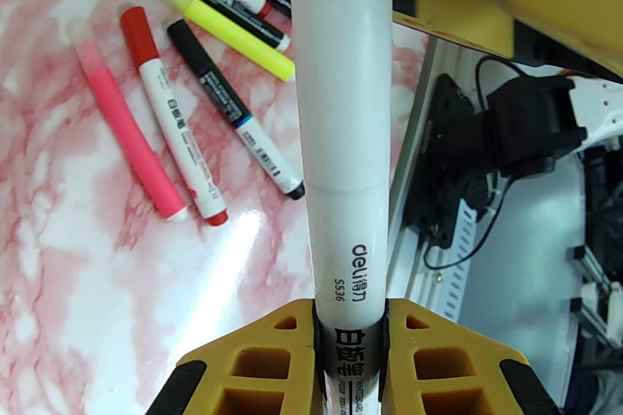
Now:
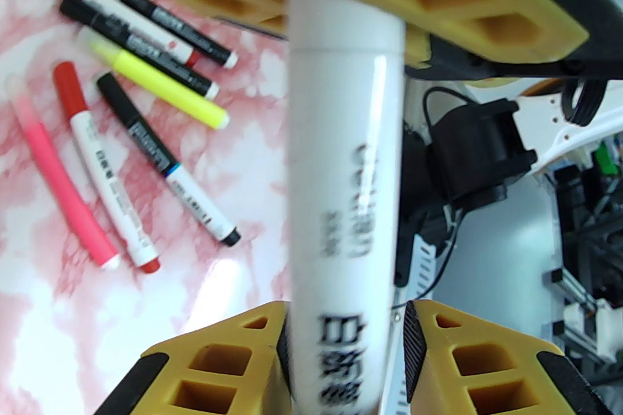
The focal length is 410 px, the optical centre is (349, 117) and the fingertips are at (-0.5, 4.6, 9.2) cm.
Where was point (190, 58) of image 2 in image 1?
[263, 9]
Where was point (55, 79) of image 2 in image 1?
[123, 24]
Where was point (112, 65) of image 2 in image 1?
[183, 13]
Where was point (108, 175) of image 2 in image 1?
[180, 124]
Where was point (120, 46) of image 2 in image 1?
out of view
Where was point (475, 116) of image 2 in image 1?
[534, 87]
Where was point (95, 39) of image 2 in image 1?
out of view
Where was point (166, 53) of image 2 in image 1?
[239, 3]
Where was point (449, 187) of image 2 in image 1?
[501, 153]
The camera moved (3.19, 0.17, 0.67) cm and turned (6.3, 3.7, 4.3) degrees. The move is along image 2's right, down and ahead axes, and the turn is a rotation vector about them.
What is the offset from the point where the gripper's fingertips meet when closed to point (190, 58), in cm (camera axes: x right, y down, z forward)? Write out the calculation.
In image 1: (263, 9)
Lens distortion: too large to triangulate
Depth by eye ≈ 29.2 cm
Right of the camera ≈ -12.1 cm
Down from the camera ≈ -4.5 cm
From the fingertips = (right, down, depth) - fingertips = (-12.1, -4.5, 29.2) - (-0.5, 4.6, 9.2) = (-11.6, -9.1, 20.0) cm
Between the fingers? no
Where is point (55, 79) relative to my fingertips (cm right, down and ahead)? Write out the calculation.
In image 1: (123, 24)
Lens distortion: too large to triangulate
Depth by eye ≈ 20.8 cm
Right of the camera ≈ -19.0 cm
Down from the camera ≈ -2.4 cm
From the fingertips = (right, down, depth) - fingertips = (-19.0, -2.4, 20.8) - (-0.5, 4.6, 9.2) = (-18.5, -7.0, 11.6) cm
Between the fingers? no
